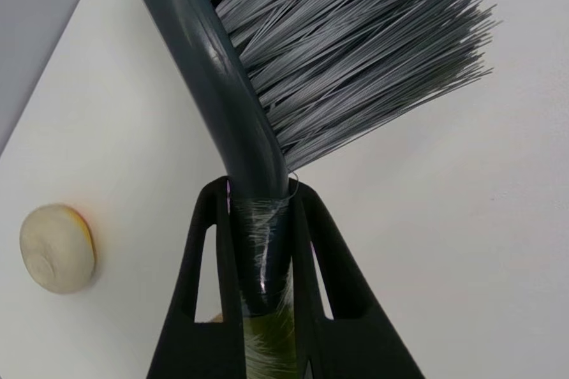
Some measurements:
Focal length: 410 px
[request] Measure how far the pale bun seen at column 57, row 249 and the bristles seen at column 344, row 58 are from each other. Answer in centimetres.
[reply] 25.5 centimetres
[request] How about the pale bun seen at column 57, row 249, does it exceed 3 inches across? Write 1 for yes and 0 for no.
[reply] 0
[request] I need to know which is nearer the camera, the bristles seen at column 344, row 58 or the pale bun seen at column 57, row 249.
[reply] the bristles
